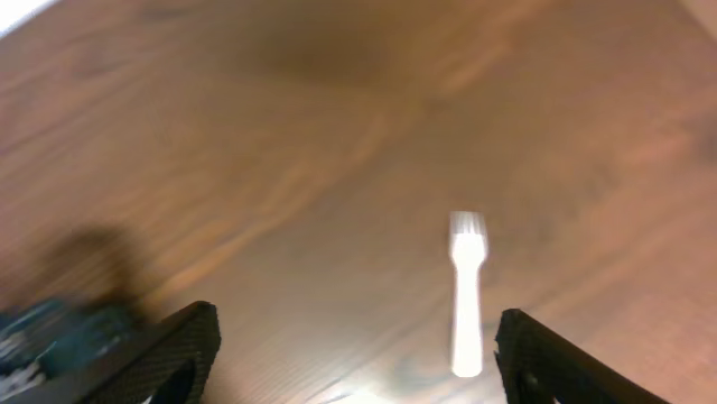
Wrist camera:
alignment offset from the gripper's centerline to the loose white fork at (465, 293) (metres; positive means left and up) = [-0.107, -0.160]
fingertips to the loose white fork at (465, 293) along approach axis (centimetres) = 21.6
